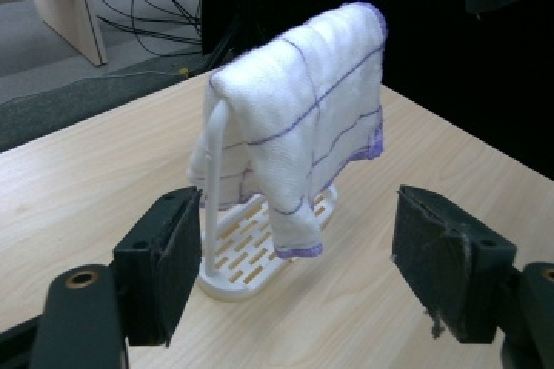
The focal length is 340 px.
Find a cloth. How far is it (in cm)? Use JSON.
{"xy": [297, 88], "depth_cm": 15.9}
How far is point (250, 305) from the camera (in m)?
0.28
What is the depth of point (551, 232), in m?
0.38
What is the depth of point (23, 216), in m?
0.30
